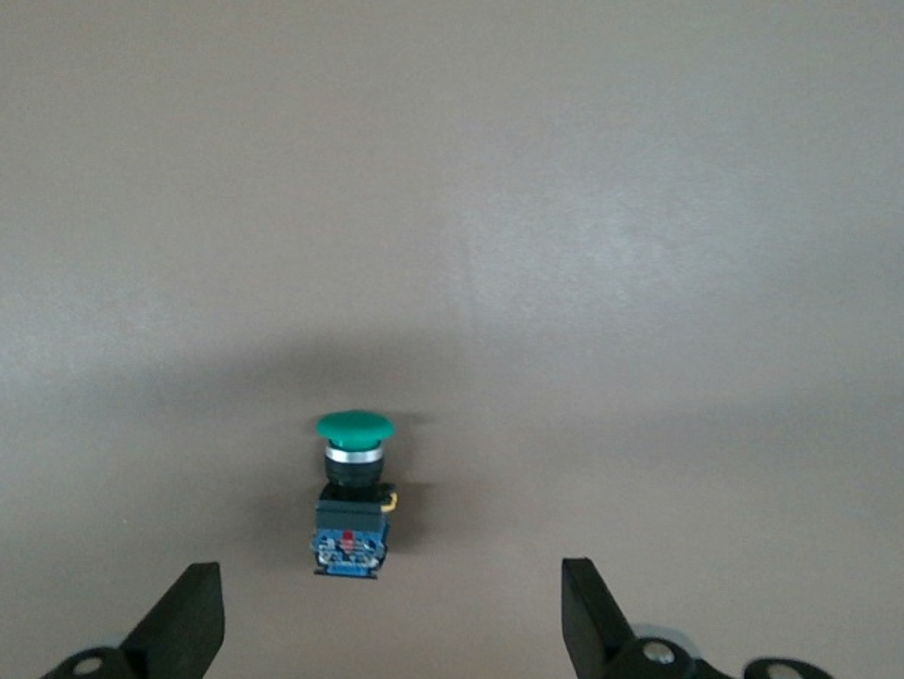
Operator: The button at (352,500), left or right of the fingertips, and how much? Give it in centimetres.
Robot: left by 2.6
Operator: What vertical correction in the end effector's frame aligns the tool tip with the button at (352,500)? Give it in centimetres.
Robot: down by 2.2
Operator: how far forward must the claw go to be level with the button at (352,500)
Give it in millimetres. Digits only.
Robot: 117
